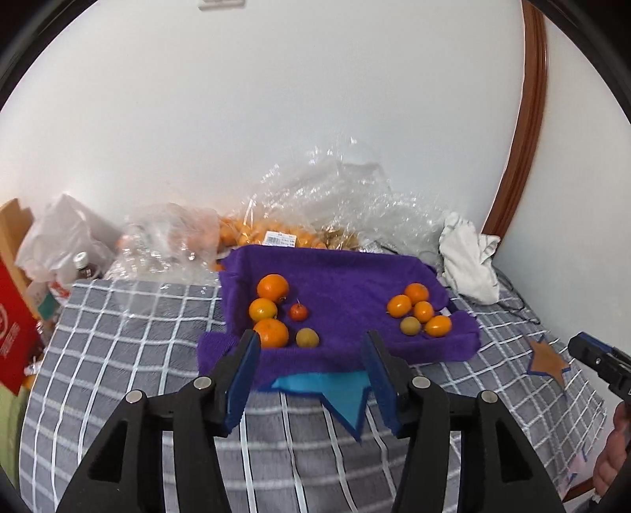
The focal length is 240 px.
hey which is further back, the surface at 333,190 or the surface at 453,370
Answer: the surface at 333,190
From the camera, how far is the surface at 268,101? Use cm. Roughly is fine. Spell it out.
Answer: thirty-six centimetres
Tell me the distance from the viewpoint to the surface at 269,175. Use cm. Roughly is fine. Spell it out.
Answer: forty-four centimetres
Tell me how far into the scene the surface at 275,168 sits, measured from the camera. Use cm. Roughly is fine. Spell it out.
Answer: forty-four centimetres
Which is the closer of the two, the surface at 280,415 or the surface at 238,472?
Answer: the surface at 238,472
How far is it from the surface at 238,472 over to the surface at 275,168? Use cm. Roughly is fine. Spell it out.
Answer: forty-seven centimetres
